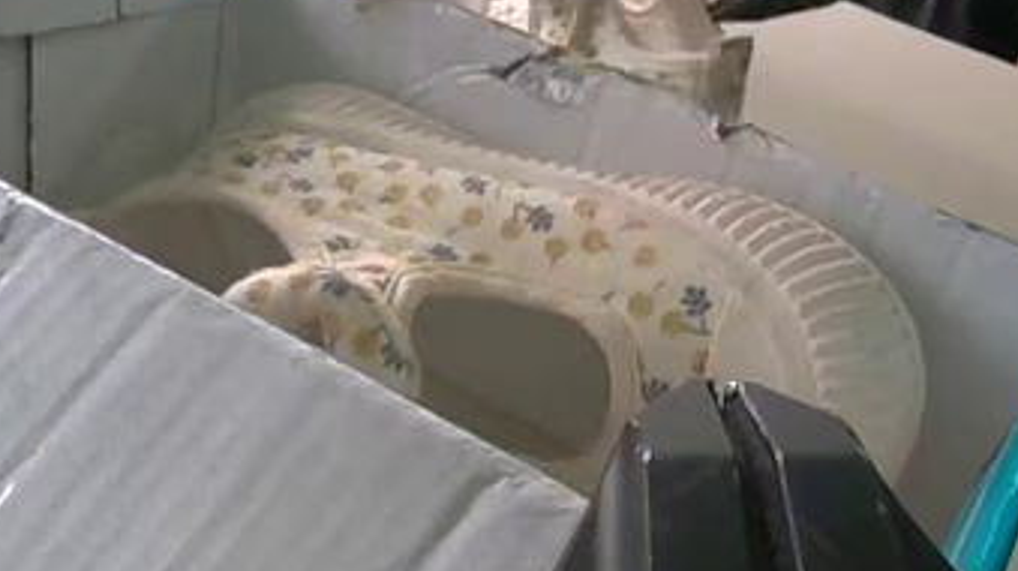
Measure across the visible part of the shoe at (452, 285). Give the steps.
True span ≈ 18.4 cm
Edges: (124, 198), (919, 410)
Span in the image = √((919 - 124)² + (410 - 198)²) = 823 px
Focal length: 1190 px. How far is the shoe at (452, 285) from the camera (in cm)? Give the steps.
Depth = focal length · true span / span in the image = 1190 · 18.4 / 823 = 26.6 cm
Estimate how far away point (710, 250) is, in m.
0.252
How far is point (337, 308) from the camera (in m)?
0.227
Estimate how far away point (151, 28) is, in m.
0.289
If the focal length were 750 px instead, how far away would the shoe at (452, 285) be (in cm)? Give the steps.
Depth = focal length · true span / span in the image = 750 · 18.4 / 823 = 16.8 cm
